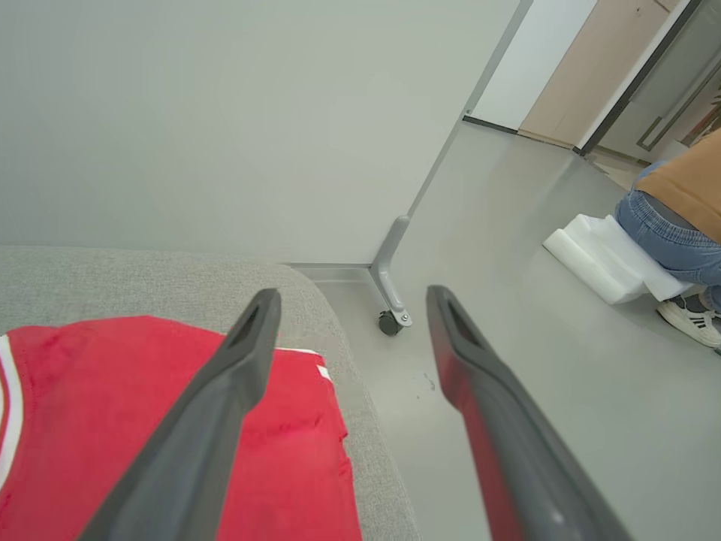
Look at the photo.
Input: Can you tell how far the surface at x=245, y=344 is from the camera? A rough figure will do.
Output: The depth is 82 millimetres.
Input: Need depth of the partition at x=391, y=318 from the camera. A rough figure will do.
Output: It's 937 millimetres away.
Input: If you measured from the camera, how much farther would the surface at x=255, y=159 be than the surface at x=323, y=353? A rough figure will do.
Output: The surface at x=255, y=159 is 291 millimetres farther back.
